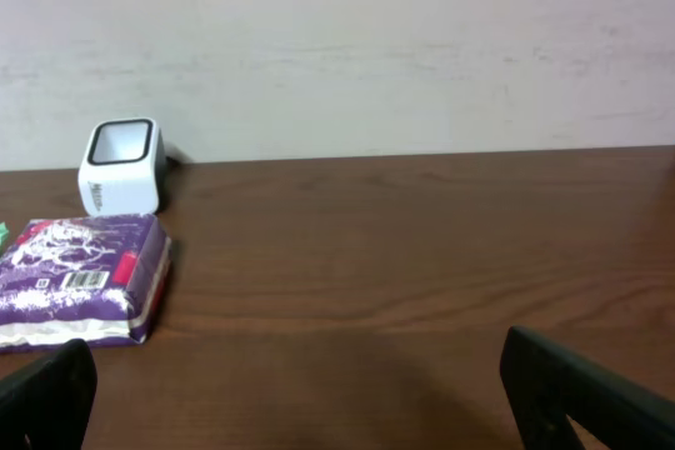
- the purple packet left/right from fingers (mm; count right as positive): -160
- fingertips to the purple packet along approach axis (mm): 176
